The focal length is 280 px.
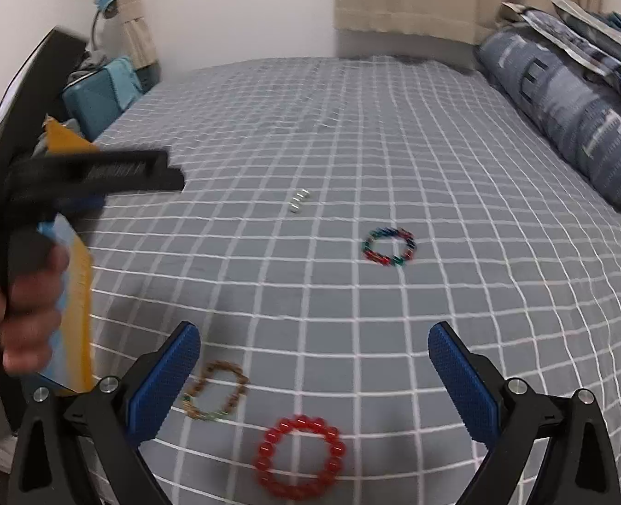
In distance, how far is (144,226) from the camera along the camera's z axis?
1.284 feet

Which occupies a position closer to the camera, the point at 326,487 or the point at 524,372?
the point at 326,487

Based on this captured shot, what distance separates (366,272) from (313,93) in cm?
70.0

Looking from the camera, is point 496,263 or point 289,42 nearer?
point 496,263

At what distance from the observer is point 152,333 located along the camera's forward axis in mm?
265

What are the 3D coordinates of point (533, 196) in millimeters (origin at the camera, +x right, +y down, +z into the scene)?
(401, -100, 389)

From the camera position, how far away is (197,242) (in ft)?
1.172

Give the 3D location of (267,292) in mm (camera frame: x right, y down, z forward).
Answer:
(-45, 42, 296)

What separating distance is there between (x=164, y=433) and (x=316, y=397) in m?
0.147

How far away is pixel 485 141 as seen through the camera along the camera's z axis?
54.5cm

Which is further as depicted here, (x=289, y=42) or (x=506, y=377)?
(x=289, y=42)

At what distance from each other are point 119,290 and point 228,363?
0.621ft

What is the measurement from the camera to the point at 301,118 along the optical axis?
0.648m

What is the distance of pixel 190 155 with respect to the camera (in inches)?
21.99

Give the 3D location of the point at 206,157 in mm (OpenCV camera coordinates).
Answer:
(-219, -198, 543)

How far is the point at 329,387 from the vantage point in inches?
8.84

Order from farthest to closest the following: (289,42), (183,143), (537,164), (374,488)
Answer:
(289,42)
(183,143)
(537,164)
(374,488)

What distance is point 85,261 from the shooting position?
315mm

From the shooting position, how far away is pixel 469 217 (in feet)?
1.174

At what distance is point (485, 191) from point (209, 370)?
47.1 centimetres

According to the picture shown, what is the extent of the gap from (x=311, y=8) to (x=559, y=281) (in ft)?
3.846

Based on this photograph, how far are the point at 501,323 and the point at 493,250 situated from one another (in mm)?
108

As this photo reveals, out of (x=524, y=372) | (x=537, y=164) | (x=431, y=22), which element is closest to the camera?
(x=524, y=372)
